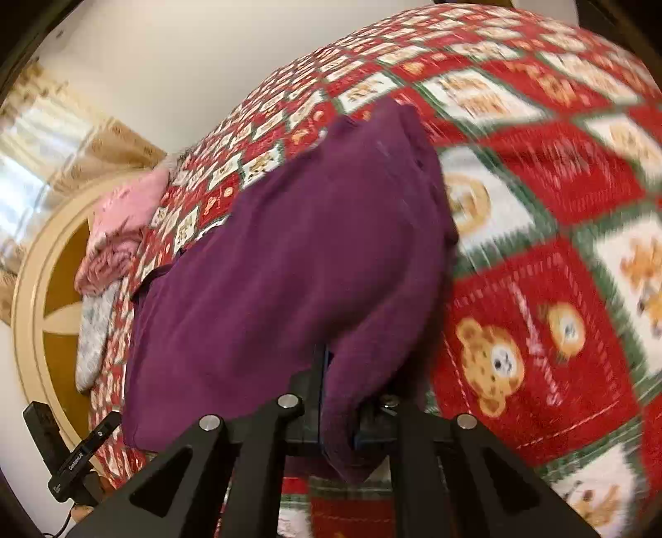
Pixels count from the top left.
Is the separation between the spot at pixel (358, 493) and the camera under 2 inches? Format: JSON Answer: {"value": false}
I want to know how far the spot at pixel (202, 108) is from the camera. (in inches) Format: JSON Answer: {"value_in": 52.7}
Under 10 inches from the camera, the spot at pixel (436, 182)? Format: JSON Answer: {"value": true}
Camera distance of the spot at pixel (151, 179)? (in inches) Format: JSON Answer: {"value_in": 34.4}
